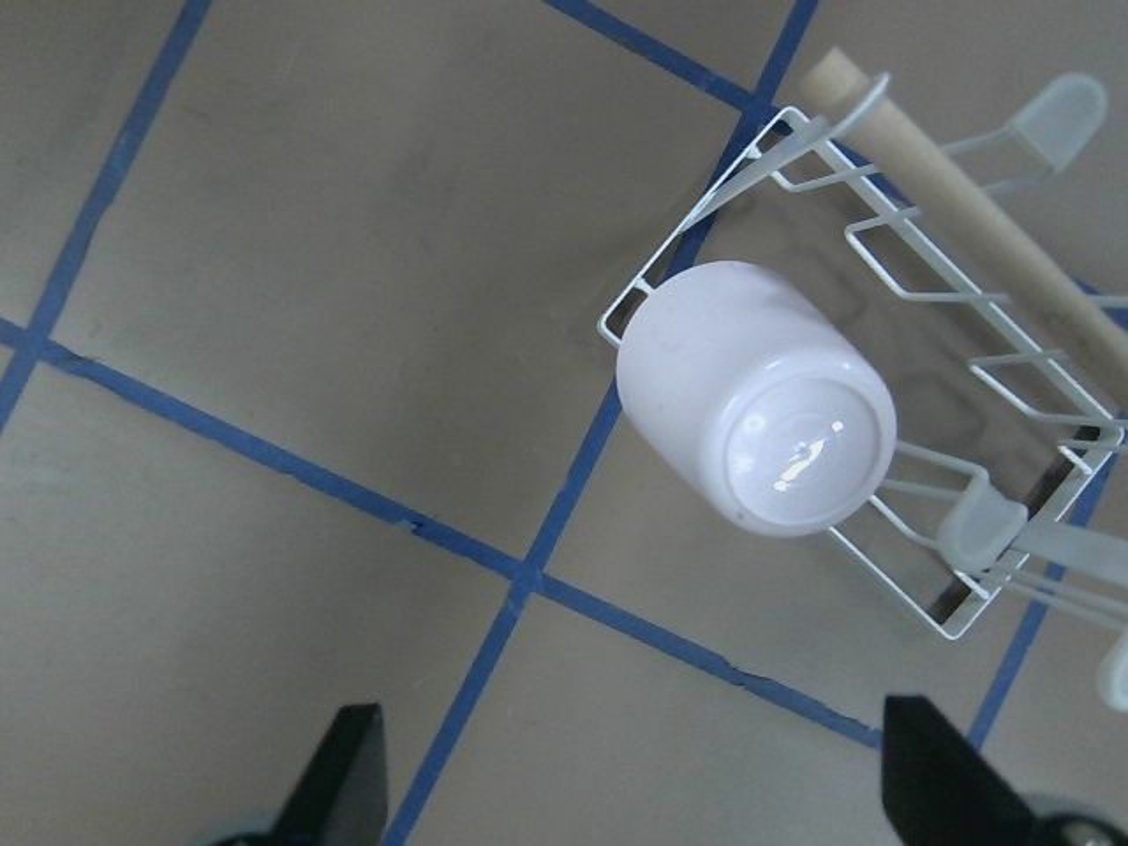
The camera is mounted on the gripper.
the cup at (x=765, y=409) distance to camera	8.6in
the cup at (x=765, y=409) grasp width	2.4in
